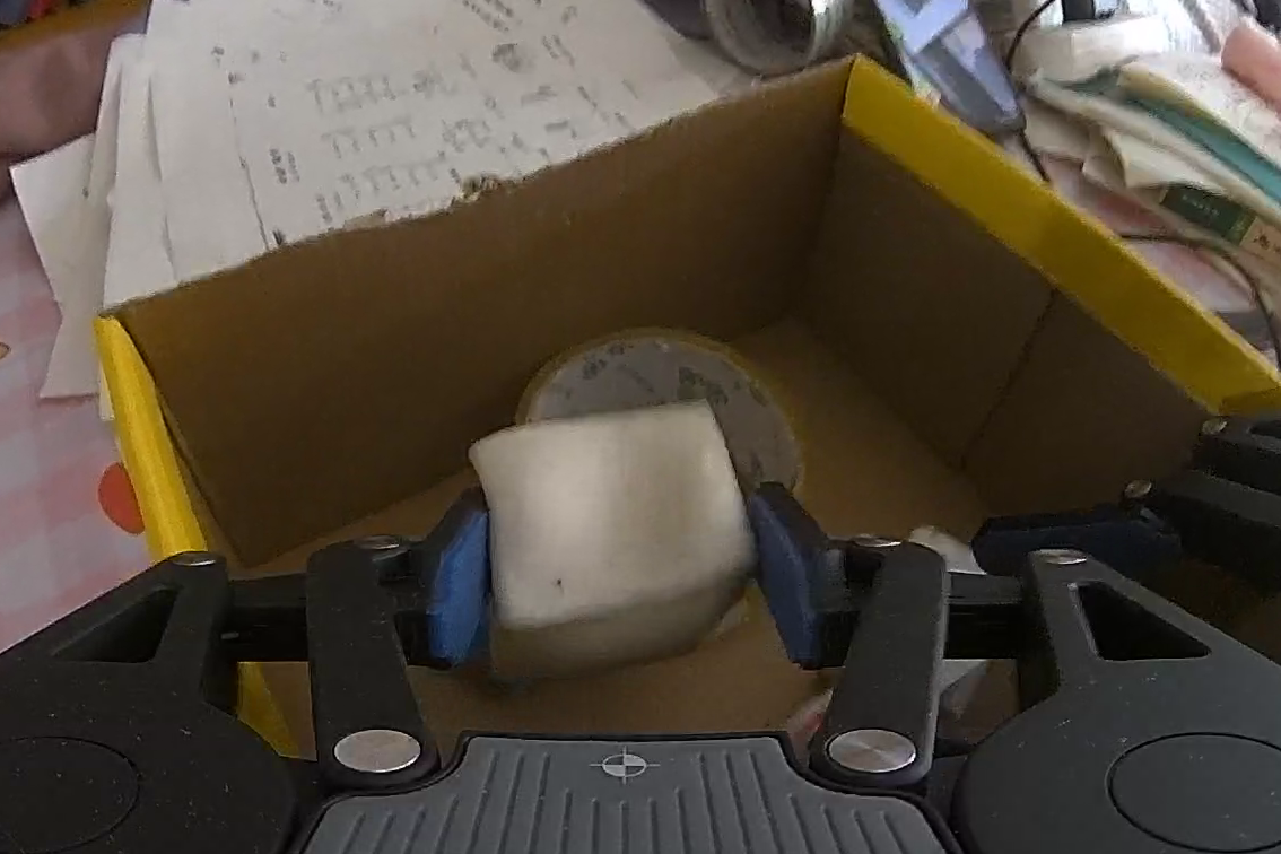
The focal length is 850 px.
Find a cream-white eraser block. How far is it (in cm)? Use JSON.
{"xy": [621, 528], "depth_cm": 13.3}
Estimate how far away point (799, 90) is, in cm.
25.7
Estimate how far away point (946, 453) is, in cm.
29.3
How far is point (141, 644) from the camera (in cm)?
7.9
